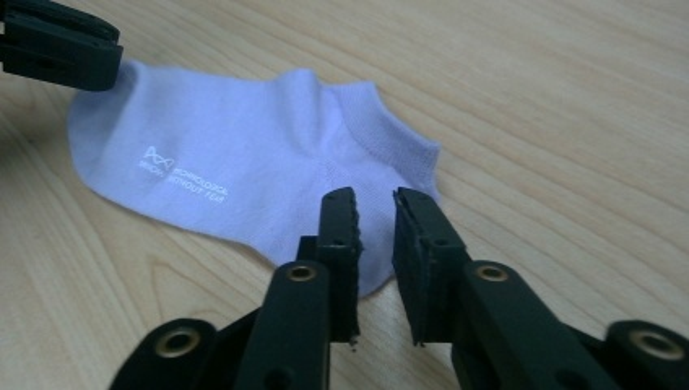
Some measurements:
Which one's further back, pixel column 72, row 202 or pixel column 517, row 299?
pixel column 72, row 202
Give me the depth of pixel column 127, row 238. Use meters. Number only.
0.143
Of pixel column 101, row 21 and pixel column 652, row 179, is the latter farther from the camera? Write 1 for yes and 0 for no.
0
